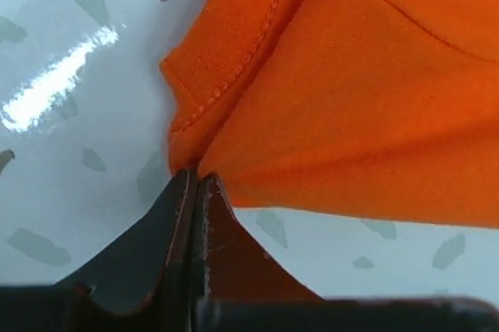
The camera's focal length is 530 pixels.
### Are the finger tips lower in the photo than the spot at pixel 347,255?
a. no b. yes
a.

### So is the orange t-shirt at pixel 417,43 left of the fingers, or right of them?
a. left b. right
b.

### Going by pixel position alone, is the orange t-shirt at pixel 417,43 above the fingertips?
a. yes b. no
a.

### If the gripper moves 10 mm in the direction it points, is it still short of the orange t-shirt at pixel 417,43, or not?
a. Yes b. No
a.

